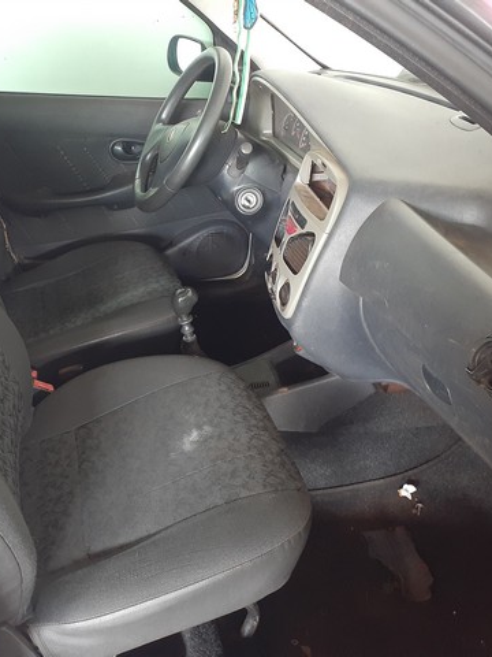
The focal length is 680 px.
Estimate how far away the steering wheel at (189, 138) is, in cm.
150.3
